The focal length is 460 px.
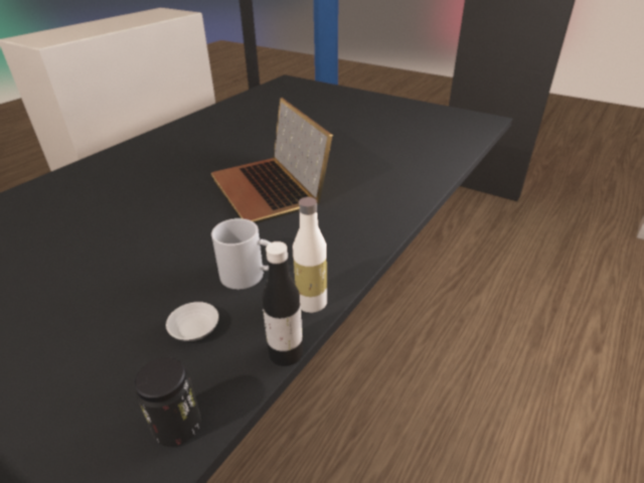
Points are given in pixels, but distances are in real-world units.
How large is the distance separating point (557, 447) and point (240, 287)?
129.1 centimetres

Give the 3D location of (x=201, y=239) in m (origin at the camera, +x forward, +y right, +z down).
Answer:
(1.083, -0.285, -0.004)

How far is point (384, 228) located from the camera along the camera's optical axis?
110.9cm

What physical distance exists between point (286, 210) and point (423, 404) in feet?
3.210

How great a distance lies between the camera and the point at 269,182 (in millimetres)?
1278

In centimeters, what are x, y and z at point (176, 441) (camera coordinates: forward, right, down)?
(65.5, -20.9, 28.7)

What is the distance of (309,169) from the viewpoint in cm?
120.6

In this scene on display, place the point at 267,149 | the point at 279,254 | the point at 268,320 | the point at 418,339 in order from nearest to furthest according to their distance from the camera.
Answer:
the point at 279,254 < the point at 268,320 < the point at 267,149 < the point at 418,339

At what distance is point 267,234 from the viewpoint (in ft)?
3.594

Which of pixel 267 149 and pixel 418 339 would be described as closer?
pixel 267 149

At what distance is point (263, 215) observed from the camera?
1.142 meters

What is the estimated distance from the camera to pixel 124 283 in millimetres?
961

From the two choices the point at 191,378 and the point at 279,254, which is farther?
the point at 191,378

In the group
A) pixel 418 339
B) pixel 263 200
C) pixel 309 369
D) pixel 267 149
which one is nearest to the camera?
pixel 263 200

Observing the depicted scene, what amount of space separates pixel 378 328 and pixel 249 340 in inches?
48.90

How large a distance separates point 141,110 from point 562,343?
1952 mm

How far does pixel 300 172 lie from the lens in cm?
125.4

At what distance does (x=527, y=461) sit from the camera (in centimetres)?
150.9

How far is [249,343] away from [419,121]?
115.0cm

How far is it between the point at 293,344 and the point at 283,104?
2.578 feet

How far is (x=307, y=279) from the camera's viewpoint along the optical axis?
83.5 cm

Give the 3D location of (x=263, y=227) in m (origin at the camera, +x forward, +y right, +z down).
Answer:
(1.120, -0.144, -0.033)

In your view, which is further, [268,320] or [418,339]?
[418,339]
